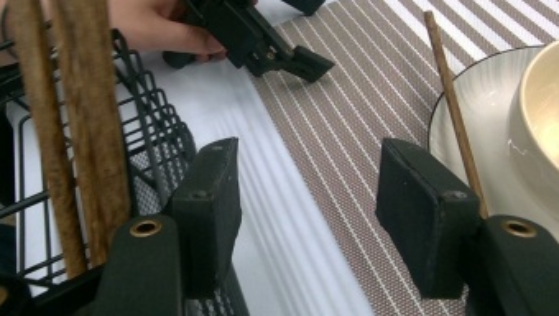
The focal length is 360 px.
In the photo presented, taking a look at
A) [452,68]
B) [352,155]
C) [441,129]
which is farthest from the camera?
[452,68]

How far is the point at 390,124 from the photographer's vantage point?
0.277m

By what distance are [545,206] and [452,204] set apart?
0.587 ft

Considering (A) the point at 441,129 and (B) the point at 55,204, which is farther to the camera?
(A) the point at 441,129

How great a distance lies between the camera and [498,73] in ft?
0.851

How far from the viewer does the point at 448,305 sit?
21.4 centimetres

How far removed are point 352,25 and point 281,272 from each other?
0.760ft

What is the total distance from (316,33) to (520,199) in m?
0.215

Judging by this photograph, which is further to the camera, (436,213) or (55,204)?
(55,204)

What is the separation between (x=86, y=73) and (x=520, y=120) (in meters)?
0.201

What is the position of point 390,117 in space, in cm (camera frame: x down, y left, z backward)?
(-3.2, -8.7, -28.0)

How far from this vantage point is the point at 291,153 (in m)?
0.277

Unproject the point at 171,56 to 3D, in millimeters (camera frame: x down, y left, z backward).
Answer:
(-92, 98, -322)

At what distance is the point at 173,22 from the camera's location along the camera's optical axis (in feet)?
0.903

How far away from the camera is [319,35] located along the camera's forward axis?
1.092 feet

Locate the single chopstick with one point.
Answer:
[452,102]

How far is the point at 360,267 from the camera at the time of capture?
0.759 ft

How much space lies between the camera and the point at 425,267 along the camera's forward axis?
7.7 centimetres
